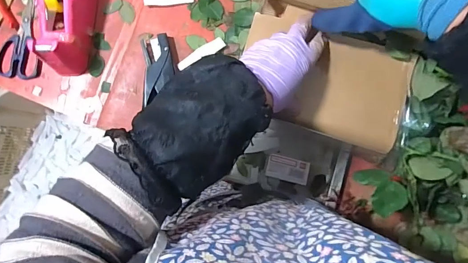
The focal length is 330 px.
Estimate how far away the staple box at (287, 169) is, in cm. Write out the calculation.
Edge pixels: (266, 163), (308, 175)
Real size ≈ 7.1 cm
Size in pixels = √((308 − 266)² + (175 − 163)²) = 44 px
Depth = focal length × real size ÷ size in pixels = 330 × 7.1 ÷ 44 = 53.2 cm
